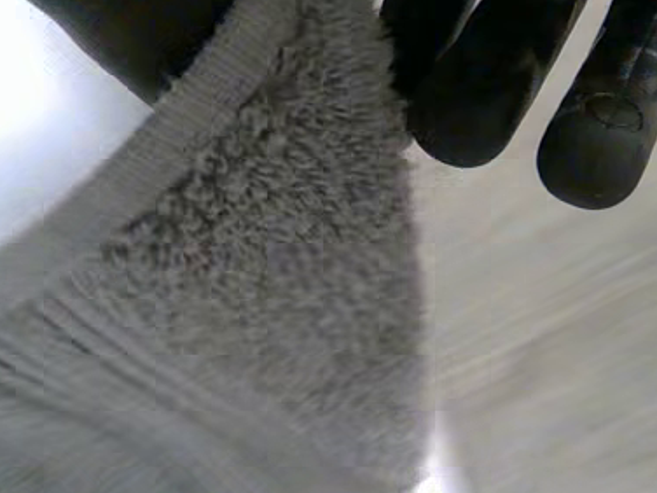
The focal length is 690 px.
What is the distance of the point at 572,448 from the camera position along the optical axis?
564 millimetres

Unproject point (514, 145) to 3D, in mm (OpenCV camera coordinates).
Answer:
(188, -102, 682)

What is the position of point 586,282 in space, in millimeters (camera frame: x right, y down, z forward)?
(227, 32, 596)

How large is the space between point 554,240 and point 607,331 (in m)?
0.098

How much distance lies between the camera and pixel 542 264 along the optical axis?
62.7cm

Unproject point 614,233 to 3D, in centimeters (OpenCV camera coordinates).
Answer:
(25.2, -1.1, 59.2)

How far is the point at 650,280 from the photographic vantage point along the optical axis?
560 millimetres

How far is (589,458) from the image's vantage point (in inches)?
21.76

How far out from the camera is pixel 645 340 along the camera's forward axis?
549 millimetres

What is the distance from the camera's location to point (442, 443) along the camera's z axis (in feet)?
2.108

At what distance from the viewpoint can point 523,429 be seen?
0.596m

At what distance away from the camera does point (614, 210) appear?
598 mm

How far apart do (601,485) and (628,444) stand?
0.038 metres

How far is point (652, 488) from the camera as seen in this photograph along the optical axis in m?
0.516
